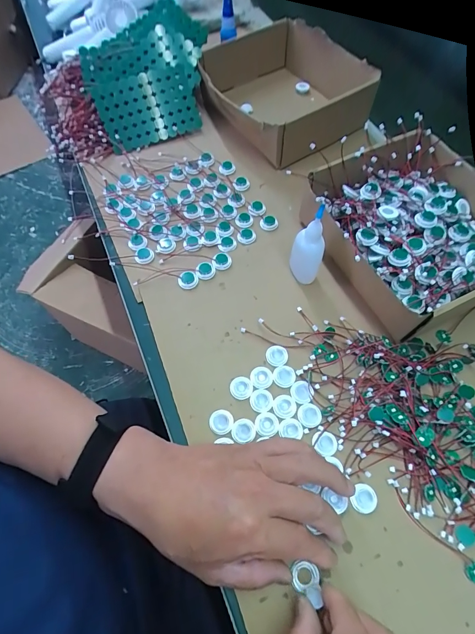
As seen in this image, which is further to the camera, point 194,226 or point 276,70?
point 276,70

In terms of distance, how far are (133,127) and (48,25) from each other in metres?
0.308

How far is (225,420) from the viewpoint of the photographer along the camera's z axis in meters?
0.337

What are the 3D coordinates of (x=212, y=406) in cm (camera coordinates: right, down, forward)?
(-2.4, 8.9, 34.8)

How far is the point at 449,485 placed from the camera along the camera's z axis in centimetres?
31.0

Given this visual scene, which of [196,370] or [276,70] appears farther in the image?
[276,70]

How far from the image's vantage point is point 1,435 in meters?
0.274

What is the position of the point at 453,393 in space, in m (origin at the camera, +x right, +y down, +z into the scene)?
(0.215, 0.076, 0.347)

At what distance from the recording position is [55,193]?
5.055ft

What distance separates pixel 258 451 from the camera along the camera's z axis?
287 millimetres

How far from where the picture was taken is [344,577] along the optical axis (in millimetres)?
283

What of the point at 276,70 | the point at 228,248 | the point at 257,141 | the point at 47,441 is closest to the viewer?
the point at 47,441

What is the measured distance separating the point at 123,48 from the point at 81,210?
3.880ft

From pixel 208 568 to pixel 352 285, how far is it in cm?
31.1

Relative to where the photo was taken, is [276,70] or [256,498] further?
[276,70]

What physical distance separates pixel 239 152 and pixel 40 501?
1.619 feet

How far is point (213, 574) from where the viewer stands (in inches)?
10.12

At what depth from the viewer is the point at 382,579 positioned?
28.3cm

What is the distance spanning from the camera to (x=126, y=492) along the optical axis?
26.4cm

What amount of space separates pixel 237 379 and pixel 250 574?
0.160m

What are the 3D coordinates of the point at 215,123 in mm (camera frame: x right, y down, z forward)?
(-35, -304, 551)

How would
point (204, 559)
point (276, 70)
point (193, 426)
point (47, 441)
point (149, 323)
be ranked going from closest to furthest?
point (204, 559), point (47, 441), point (193, 426), point (149, 323), point (276, 70)

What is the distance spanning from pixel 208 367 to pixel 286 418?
0.094m
